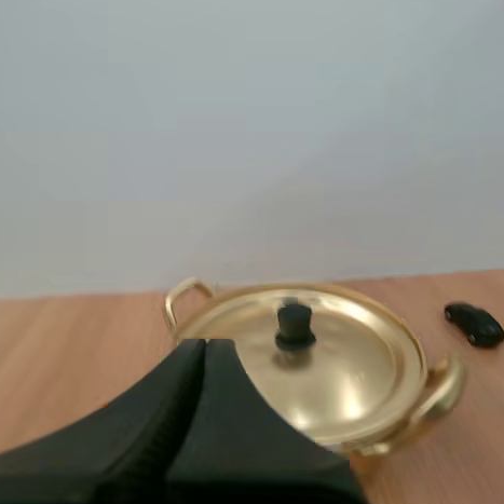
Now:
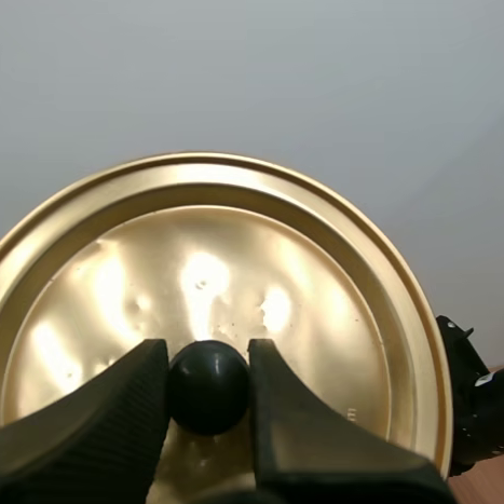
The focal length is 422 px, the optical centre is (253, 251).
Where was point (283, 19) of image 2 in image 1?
out of view
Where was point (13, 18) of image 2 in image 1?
out of view
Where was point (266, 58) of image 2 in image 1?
out of view
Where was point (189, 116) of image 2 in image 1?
out of view
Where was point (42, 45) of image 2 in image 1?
out of view
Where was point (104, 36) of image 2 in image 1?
out of view
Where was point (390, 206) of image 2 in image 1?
out of view
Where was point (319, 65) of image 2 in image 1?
out of view
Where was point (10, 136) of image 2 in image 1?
out of view
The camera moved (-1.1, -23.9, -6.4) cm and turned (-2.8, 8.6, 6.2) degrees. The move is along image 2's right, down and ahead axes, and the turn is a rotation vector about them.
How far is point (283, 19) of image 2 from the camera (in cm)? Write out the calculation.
Same point in image 1: out of view, so can't triangulate
Estimated depth ≈ 36.4 cm
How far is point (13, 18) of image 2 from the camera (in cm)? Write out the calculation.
Same point in image 1: out of view, so can't triangulate
Estimated depth ≈ 31.5 cm
